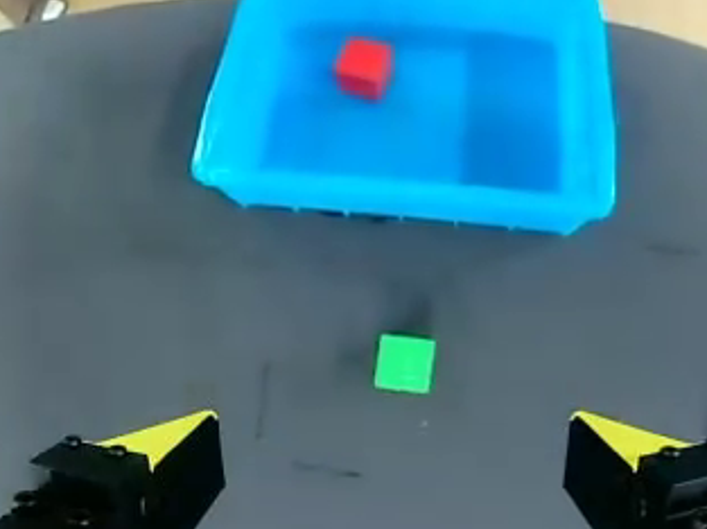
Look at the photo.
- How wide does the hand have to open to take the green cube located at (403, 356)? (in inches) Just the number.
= 1.2
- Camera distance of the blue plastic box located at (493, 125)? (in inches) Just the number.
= 12.3
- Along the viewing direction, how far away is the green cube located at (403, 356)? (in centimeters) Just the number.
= 26.0
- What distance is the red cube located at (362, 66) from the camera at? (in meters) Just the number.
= 0.292
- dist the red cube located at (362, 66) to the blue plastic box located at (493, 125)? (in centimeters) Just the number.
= 9.6
